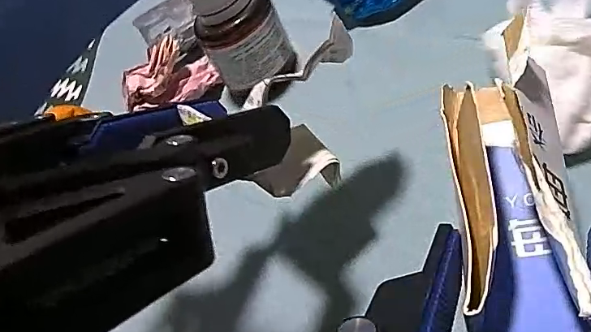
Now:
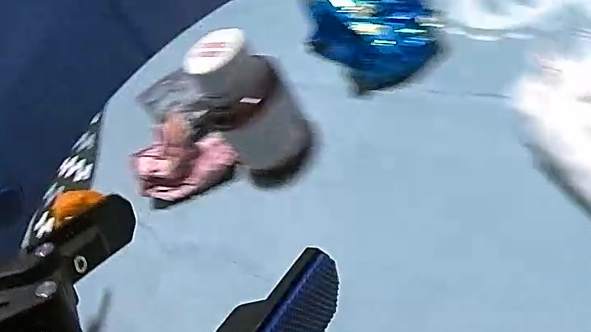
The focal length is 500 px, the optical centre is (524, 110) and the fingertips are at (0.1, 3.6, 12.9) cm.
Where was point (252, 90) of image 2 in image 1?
[242, 12]
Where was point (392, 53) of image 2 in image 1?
out of view
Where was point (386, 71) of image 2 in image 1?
[373, 10]
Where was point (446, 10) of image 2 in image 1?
out of view
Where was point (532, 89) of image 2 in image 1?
[503, 32]
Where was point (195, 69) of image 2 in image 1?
out of view
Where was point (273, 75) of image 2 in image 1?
[264, 2]
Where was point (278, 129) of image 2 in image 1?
[261, 54]
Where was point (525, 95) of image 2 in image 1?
[497, 37]
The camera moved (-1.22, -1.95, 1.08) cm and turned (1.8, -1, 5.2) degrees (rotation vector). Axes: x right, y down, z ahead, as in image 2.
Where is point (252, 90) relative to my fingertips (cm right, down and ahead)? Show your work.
Match in image 1: (242, 12)
Lens distortion: too large to triangulate
Depth ≈ 20.0 cm
Right of the camera ≈ -12.2 cm
Down from the camera ≈ -0.9 cm
From the fingertips = (right, down, depth) - fingertips = (-12.2, -0.9, 20.0) - (0.1, 3.6, 12.9) = (-12.3, -4.5, 7.1) cm
Would closing now pinch that exact spot? no
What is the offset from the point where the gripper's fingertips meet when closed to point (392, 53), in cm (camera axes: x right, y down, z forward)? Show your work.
Match in image 1: out of view, so can't triangulate
Depth ≈ 25.1 cm
Right of the camera ≈ -6.8 cm
Down from the camera ≈ -3.0 cm
From the fingertips = (right, down, depth) - fingertips = (-6.8, -3.0, 25.1) - (0.1, 3.6, 12.9) = (-6.9, -6.6, 12.2) cm
Would closing now pinch that exact spot? no
